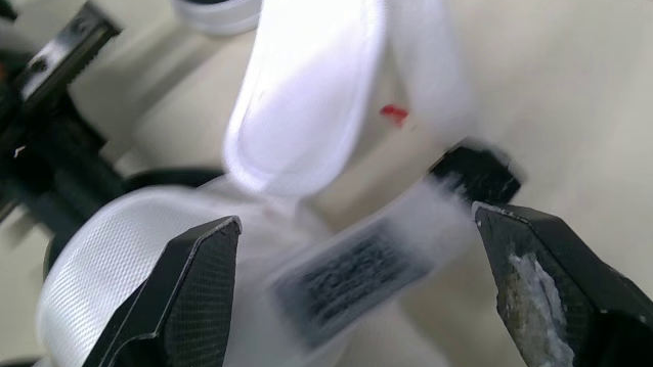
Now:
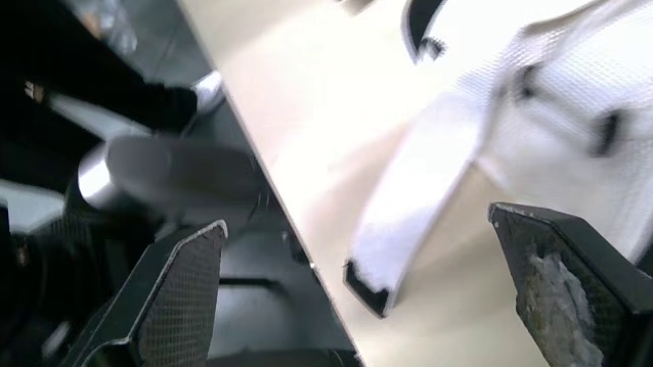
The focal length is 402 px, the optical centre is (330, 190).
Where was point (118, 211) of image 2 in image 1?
out of view
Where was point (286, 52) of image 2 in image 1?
out of view
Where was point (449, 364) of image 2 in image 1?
out of view
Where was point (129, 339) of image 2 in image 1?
on the gripper
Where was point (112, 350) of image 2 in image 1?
on the gripper
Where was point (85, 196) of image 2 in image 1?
out of view
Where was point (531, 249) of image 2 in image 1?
on the gripper
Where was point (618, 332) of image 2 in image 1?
on the gripper
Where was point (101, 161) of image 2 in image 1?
out of view
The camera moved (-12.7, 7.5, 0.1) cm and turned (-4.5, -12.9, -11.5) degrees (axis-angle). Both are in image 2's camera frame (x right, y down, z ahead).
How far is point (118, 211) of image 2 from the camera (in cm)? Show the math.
Match in image 1: out of view, so can't triangulate
Depth by eye ≈ 35.4 cm
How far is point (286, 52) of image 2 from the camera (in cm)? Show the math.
Match in image 1: out of view, so can't triangulate
Depth by eye ≈ 23.3 cm
